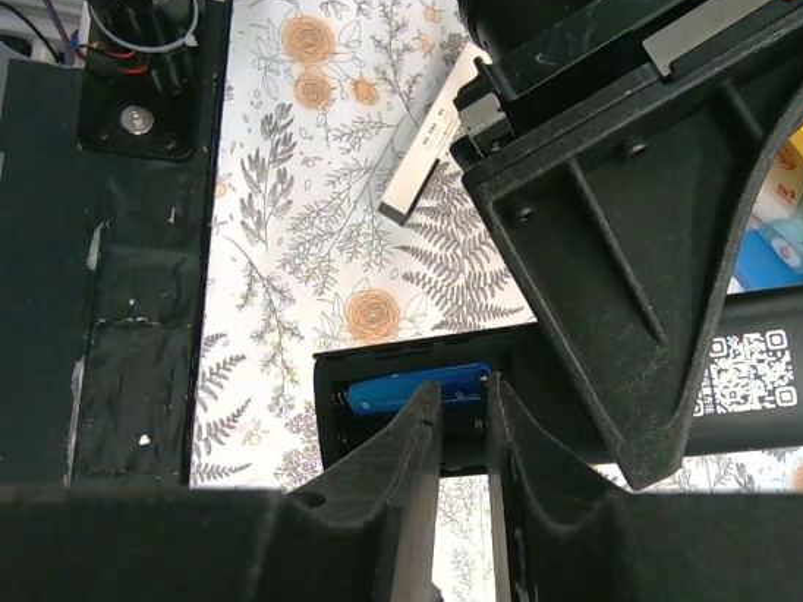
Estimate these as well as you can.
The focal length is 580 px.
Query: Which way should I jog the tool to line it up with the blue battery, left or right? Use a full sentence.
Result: Horizontally, the blue battery is offset from the gripper to the left.
